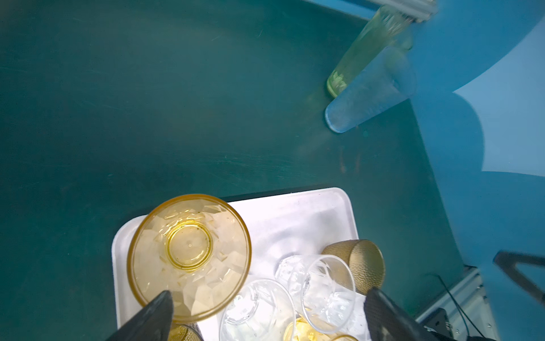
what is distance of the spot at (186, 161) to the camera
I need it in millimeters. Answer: Estimated at 276 millimeters.
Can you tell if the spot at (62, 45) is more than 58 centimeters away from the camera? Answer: no
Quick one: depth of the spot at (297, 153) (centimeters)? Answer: It's roughly 36.1 centimeters from the lens.
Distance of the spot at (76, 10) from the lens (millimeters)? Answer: The camera is 256 millimeters from the spot at (76, 10).
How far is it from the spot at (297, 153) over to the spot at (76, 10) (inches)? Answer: 14.4 inches or so.
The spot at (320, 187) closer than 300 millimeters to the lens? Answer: no
